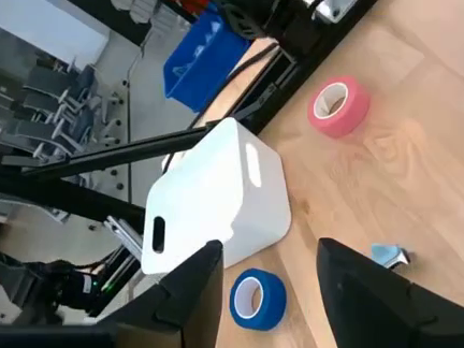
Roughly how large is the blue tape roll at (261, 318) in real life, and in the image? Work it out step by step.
True size ≈ 5.8 cm
Edges: (253, 329), (262, 270)
Size in pixels = sqrt((262 - 253)^2 + (329 - 270)^2) = 60 px
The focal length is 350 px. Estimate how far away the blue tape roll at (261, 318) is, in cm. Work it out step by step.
Distance from the camera = focal length * true size / size in pixels = 350 * 5.8 / 60 = 33.8 cm
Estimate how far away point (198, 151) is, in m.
0.437
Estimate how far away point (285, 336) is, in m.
0.339
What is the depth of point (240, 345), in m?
0.382
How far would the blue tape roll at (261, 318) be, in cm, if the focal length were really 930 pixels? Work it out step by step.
Distance from the camera = focal length * true size / size in pixels = 930 * 5.8 / 60 = 89.9 cm
